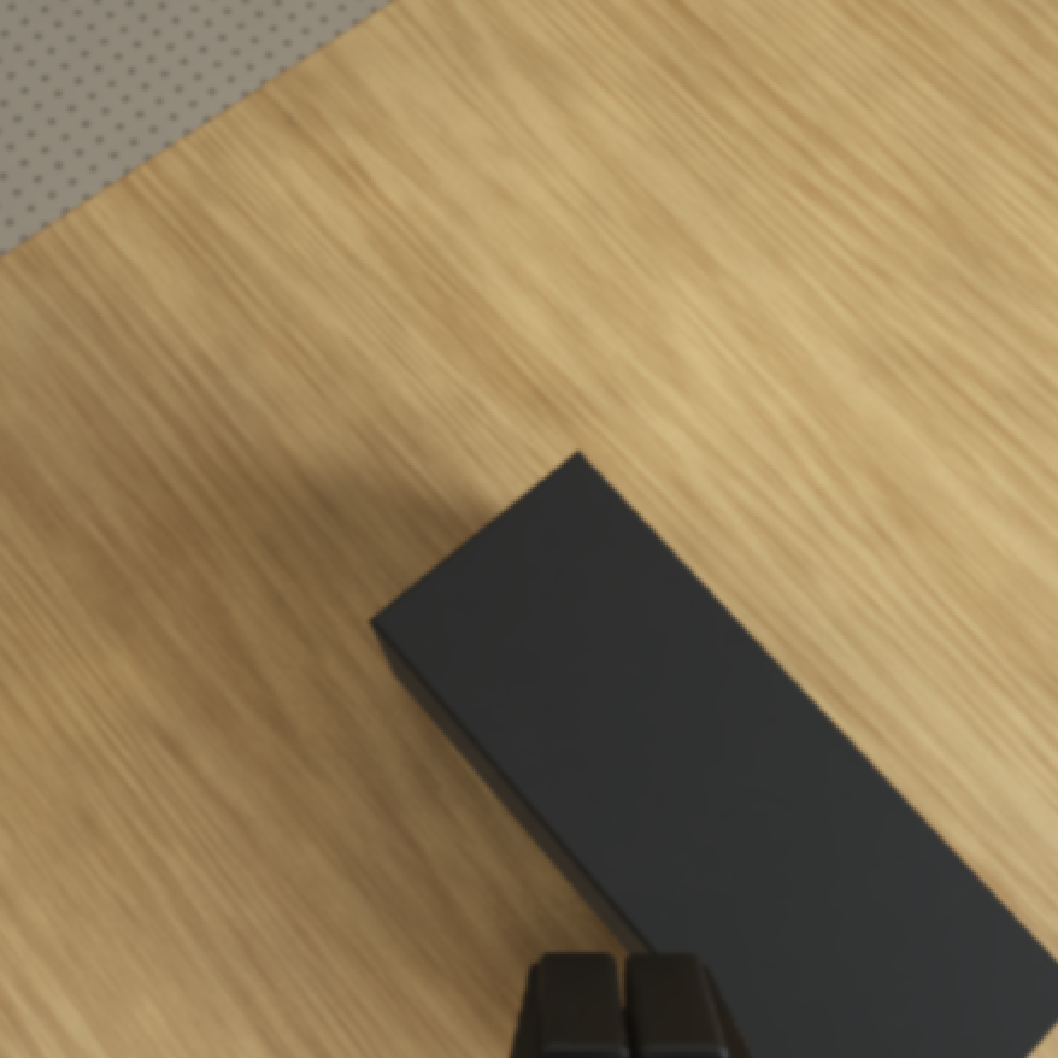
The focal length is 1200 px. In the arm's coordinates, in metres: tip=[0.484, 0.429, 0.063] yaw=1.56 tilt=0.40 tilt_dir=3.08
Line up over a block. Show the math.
Block: pixel (709, 791)
Spot straight below the gripper: (582, 984)
Offset right in the image ~ 0.015 m
Offset up in the image ~ 0.026 m
Image right, in the arm's axes = (cos(yaw), sin(yaw)) = (cos(1.56), sin(1.56)) = (0.011, 1.000)
Image up, in the arm's axes = (-sin(yaw), cos(yaw)) = (-1.000, 0.011)
Move = offset right * image right + offset up * image up = 0.015 * (0.011, 1.000) + 0.026 * (-1.000, 0.011) = (-0.026, 0.015) m
New position = tip + move = (0.484, 0.429) + (-0.026, 0.015) = (0.458, 0.444) m
Length of the move = sqrt((-0.026)**2 + 0.015**2) = 0.030 m
Lined up before the move (within 0.02 m)? 0.030 >= 0.02, so no
